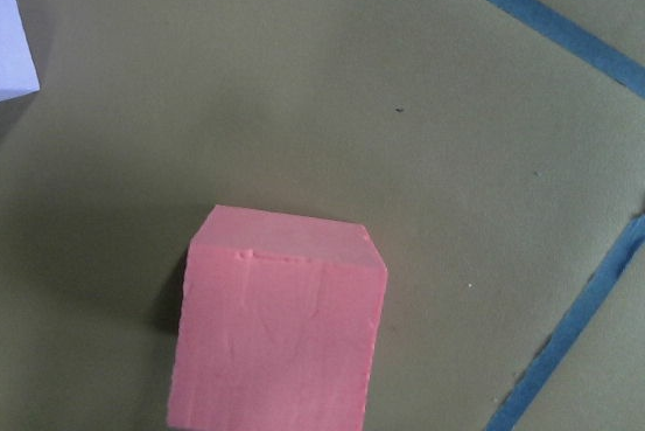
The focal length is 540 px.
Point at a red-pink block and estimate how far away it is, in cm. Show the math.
Location: (280, 313)
Endpoints: (182, 314), (374, 339)
Apparent span = √((374 − 182)² + (339 − 314)²) = 194 px
True span ≈ 6.0 cm
Depth = focal length × true span ÷ apparent span = 540 × 6.0 ÷ 194 = 16.7 cm
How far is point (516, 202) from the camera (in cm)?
22.2
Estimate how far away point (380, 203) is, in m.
0.22
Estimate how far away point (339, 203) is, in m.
0.22
